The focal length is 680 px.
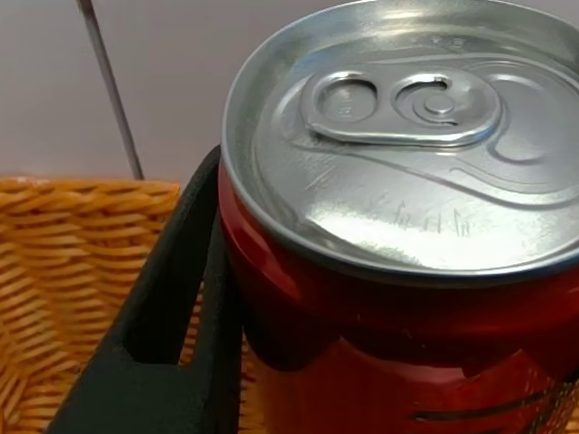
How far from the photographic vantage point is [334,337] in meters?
0.09

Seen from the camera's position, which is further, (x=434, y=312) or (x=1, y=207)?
(x=1, y=207)

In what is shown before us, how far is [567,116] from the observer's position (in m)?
0.10

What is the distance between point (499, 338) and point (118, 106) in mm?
173

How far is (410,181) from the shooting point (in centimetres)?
9.0

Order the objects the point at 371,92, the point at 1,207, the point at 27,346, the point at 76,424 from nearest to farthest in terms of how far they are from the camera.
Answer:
the point at 76,424, the point at 371,92, the point at 1,207, the point at 27,346

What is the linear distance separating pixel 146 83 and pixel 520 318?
0.16m

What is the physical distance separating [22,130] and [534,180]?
0.634ft

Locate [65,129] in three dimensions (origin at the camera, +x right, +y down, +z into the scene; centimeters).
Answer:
(-7.5, -3.0, 23.3)

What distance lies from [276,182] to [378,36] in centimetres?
3.9

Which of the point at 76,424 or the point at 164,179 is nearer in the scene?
the point at 76,424

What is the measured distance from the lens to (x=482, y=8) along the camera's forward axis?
0.374 feet

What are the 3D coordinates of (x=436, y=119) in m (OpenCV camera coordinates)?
(0.022, -0.014, 0.097)

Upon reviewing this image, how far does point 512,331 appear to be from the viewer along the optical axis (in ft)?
0.27

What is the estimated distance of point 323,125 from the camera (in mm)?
98

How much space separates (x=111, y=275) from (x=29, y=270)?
3.1 cm

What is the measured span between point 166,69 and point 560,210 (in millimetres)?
151

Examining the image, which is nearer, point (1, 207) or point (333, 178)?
point (333, 178)

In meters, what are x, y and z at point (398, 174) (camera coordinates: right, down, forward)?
(0.015, -0.006, 0.091)

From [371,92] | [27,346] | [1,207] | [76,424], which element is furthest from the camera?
[27,346]

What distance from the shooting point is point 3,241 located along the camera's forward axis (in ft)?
0.83

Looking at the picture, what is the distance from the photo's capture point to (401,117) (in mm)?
99

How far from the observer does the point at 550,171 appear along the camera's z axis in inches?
3.52
